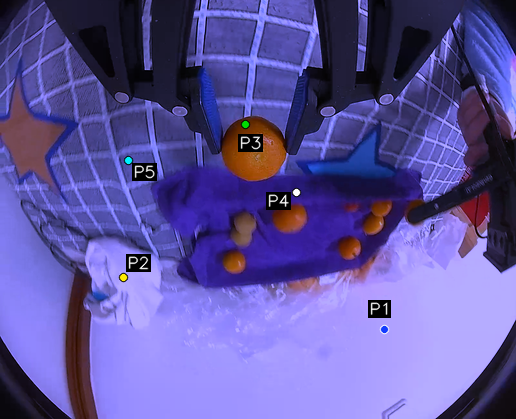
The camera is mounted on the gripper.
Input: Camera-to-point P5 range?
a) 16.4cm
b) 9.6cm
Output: a
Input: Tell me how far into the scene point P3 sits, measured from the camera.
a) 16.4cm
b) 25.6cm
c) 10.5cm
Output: c
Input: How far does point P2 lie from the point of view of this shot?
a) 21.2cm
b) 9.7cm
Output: a
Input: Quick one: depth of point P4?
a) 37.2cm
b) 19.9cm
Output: b
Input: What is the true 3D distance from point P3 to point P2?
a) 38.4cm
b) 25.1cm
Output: b
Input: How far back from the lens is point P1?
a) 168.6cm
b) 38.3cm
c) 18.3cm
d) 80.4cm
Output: b
